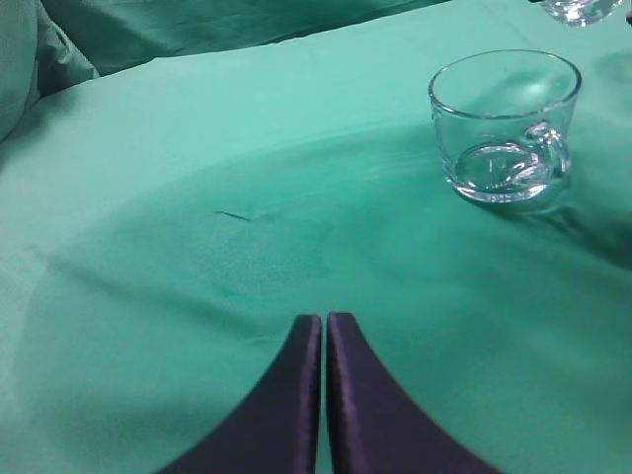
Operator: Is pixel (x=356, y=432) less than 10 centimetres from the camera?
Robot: Yep
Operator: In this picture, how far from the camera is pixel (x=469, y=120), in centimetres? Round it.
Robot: 29 centimetres
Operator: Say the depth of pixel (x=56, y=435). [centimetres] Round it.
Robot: 26 centimetres
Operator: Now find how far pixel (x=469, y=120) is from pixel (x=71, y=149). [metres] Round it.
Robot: 0.40 metres
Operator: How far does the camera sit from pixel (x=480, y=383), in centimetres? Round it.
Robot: 24 centimetres
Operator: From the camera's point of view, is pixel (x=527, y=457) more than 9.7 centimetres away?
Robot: Yep
